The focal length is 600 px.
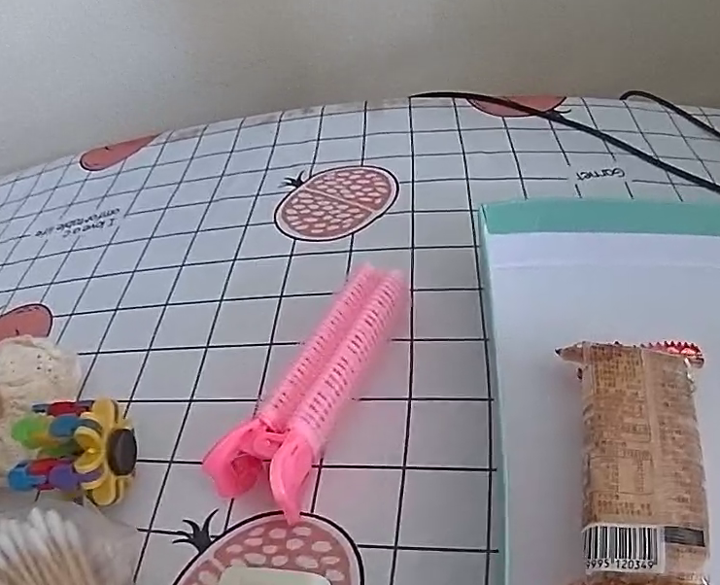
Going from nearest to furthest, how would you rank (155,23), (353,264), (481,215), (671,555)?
(671,555) → (481,215) → (353,264) → (155,23)

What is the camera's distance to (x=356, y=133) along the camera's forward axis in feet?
1.23

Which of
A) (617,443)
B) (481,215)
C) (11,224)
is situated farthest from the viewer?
(11,224)

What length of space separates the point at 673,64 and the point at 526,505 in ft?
1.32

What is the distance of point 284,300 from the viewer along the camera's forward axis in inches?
10.52

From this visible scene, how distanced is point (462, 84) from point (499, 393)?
344mm

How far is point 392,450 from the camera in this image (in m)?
0.20

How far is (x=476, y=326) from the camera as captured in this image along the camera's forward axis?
0.786 ft

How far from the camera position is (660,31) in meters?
0.40

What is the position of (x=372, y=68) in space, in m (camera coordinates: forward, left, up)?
(0.462, -0.015, 0.183)

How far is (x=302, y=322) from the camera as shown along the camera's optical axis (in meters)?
0.26

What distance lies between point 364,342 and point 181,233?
159 millimetres

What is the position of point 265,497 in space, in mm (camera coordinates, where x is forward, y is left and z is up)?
(194, 32, -70)

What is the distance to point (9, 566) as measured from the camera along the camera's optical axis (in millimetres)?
154

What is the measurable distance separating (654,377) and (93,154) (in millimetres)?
423

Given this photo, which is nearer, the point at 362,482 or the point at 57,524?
the point at 57,524

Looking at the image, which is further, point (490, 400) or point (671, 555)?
point (490, 400)

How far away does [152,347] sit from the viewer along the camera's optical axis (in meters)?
0.26

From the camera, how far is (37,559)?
0.16 metres

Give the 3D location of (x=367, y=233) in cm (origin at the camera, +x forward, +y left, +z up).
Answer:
(29.5, -0.4, 2.9)

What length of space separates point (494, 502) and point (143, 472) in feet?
0.43

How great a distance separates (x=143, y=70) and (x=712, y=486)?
1.630 feet

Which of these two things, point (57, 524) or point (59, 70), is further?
point (59, 70)
